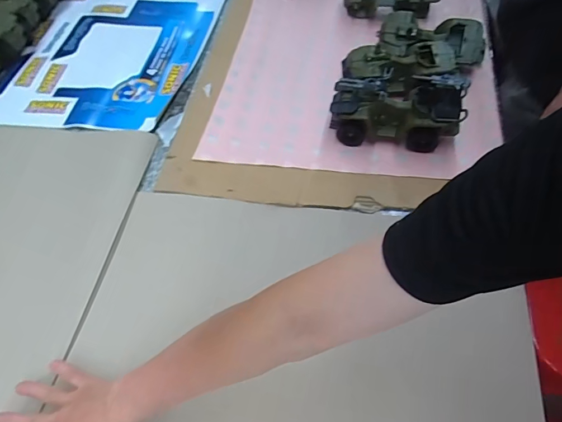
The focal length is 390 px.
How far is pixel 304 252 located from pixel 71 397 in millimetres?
334

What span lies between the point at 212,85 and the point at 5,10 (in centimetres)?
43.2

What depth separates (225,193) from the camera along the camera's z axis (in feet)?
1.99

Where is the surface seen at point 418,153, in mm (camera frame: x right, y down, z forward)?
(216, -91, 599)

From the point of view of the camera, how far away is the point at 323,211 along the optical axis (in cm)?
57.8

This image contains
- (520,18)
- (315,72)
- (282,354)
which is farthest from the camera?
(315,72)

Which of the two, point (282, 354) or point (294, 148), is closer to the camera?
point (282, 354)

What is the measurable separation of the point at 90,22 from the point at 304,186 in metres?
0.63

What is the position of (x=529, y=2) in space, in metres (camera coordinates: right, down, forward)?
(0.365, -0.306, 0.540)

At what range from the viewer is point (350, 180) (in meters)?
0.60

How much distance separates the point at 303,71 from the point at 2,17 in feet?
1.89

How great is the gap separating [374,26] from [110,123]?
0.54 metres

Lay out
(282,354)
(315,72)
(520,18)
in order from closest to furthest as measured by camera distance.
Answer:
(282,354) < (520,18) < (315,72)

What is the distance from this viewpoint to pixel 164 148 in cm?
67.6

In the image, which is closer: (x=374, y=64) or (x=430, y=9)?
(x=374, y=64)

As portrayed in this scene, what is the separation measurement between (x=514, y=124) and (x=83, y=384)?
2.281 ft

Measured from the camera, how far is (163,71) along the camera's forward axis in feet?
2.55

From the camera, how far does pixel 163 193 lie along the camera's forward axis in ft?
2.02

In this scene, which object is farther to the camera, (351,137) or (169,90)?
(169,90)

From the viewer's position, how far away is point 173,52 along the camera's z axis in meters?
0.79

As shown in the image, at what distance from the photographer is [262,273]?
63.9cm

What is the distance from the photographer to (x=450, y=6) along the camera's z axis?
778 millimetres

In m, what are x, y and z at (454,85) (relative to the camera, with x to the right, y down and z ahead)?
(0.238, -0.171, 0.516)
